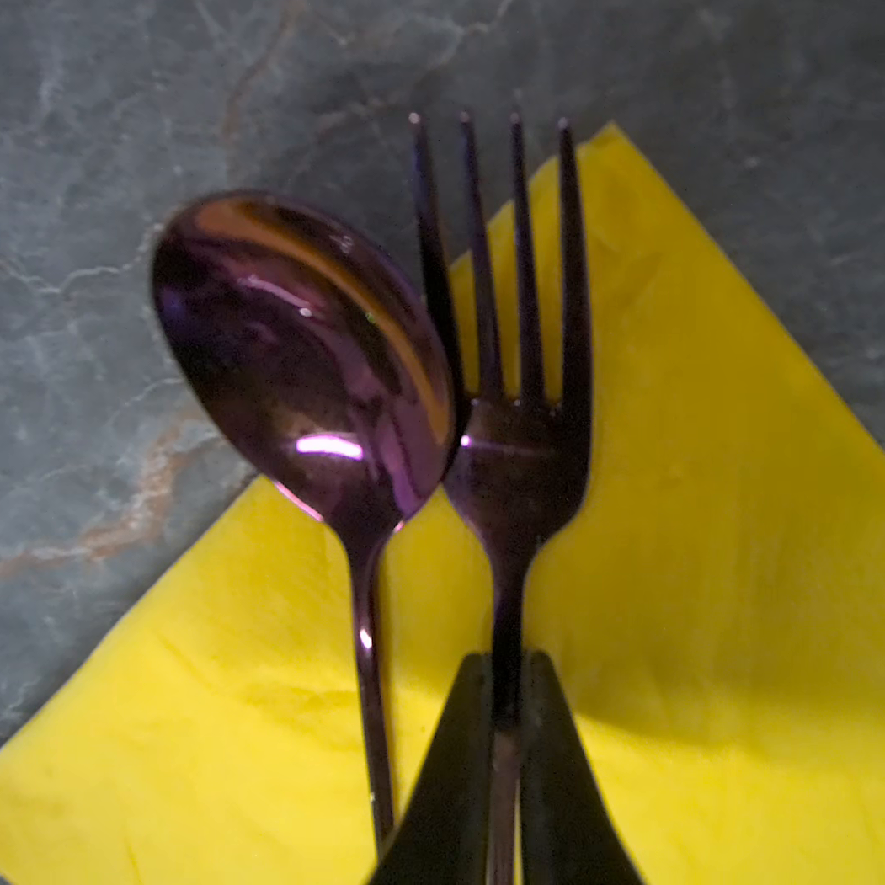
Input: Ignoring the half of the frame that the part of the yellow paper napkin near column 778, row 573 is missing from, which half remains to look at, left or right? Format: JSON
Output: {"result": "right"}
Input: In a horizontally flipped copy of this photo, which side of the spoon near column 297, row 346 would the fork near column 517, row 434 be on: left or right? Format: JSON
Output: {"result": "left"}
Input: So that the arms' paths don't cross, which object should the left-hand arm in the image handle, the fork near column 517, row 434 or the spoon near column 297, row 346? Format: JSON
Output: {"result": "the spoon"}
